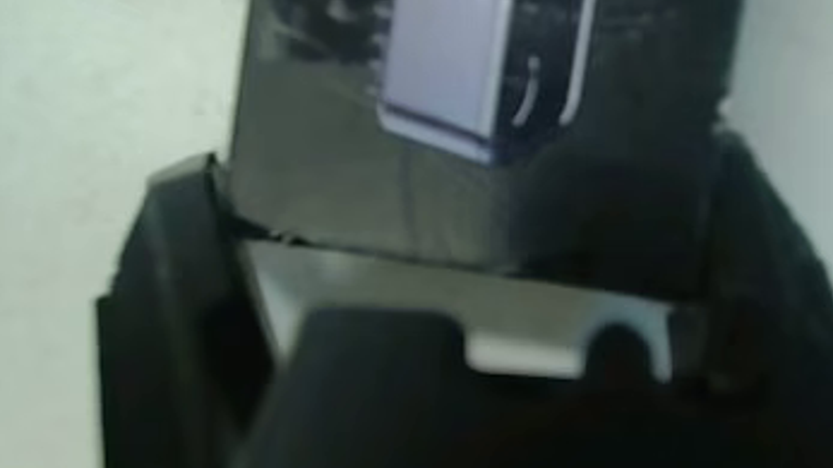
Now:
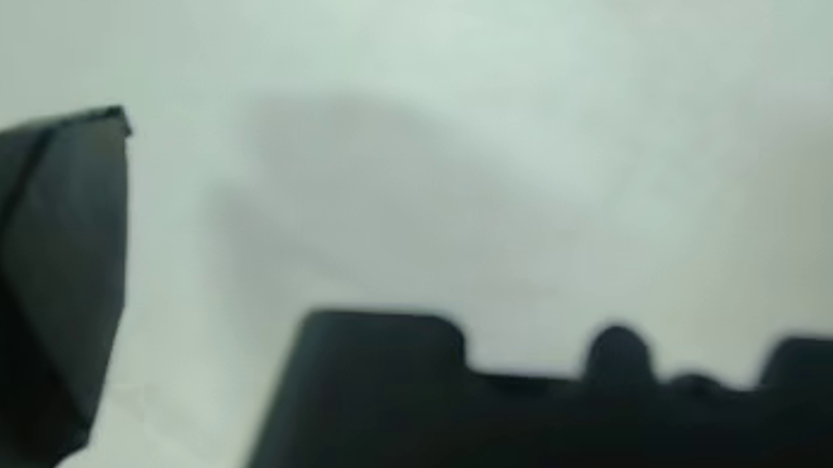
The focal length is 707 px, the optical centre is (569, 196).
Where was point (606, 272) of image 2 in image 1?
out of view
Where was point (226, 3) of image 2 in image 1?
out of view
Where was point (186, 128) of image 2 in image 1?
out of view
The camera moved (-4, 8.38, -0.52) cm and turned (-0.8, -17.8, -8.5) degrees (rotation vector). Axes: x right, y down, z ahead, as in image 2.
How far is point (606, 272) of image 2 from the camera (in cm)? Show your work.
Match in image 1: out of view, so can't triangulate
Depth by eye ≈ 12.1 cm
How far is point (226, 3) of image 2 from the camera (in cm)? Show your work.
Match in image 1: out of view, so can't triangulate
Depth by eye ≈ 13.0 cm
